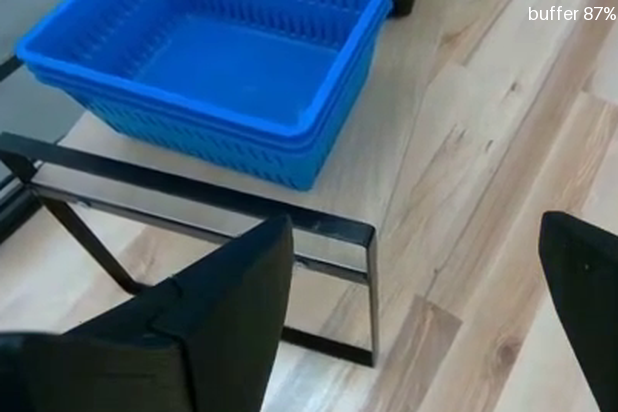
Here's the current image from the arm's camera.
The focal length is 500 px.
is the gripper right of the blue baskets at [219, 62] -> yes
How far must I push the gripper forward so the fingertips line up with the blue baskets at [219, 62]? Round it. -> 0.21 m
